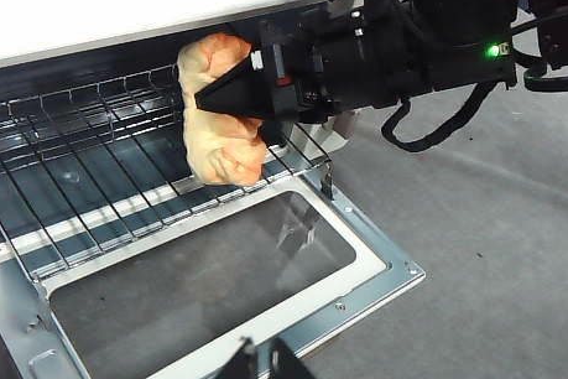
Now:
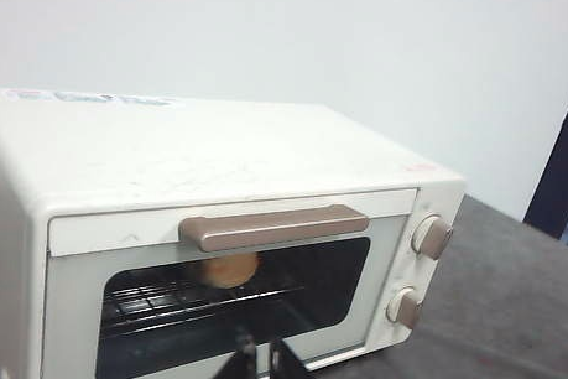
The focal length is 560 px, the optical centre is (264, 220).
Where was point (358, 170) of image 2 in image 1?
out of view
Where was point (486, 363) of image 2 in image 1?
[423, 161]
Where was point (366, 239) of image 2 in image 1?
hidden
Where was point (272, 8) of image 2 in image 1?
out of view
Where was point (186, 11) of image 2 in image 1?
out of view
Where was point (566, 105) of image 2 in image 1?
out of view
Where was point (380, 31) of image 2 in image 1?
out of view
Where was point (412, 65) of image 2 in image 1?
out of view
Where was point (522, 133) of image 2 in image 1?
out of view
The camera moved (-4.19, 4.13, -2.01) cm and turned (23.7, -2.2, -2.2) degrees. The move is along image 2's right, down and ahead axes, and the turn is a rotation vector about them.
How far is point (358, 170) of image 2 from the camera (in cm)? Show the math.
Same point in image 1: out of view, so can't triangulate
Estimated depth: about 44.0 cm
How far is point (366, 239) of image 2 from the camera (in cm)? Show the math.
Same point in image 1: hidden, so can't triangulate
Estimated depth: about 44.9 cm
